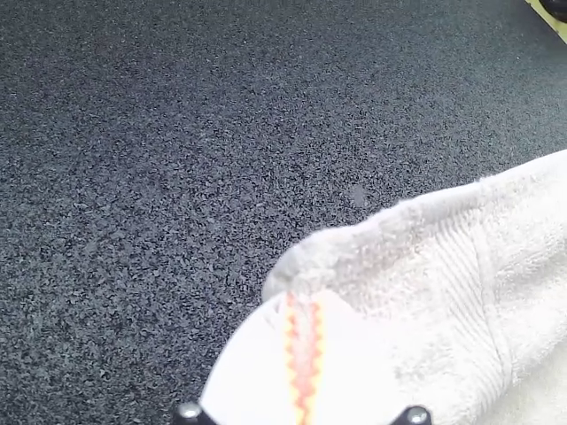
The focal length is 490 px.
The photo places the spot at pixel <264, 247> at a depth of 228mm.
Between the spot at pixel <486, 70> and the spot at pixel <92, 147>, the lens is nearest to the spot at pixel <92, 147>.
In camera coordinates, the spot at pixel <232, 152> has a depth of 251mm.
Going straight from the spot at pixel <232, 152> to the spot at pixel <76, 234> covers 95mm.
Going straight from the spot at pixel <244, 264> to the spot at pixel <92, 147> covers 97mm.
Looking through the camera, the spot at pixel <371, 105> is about 317mm away.
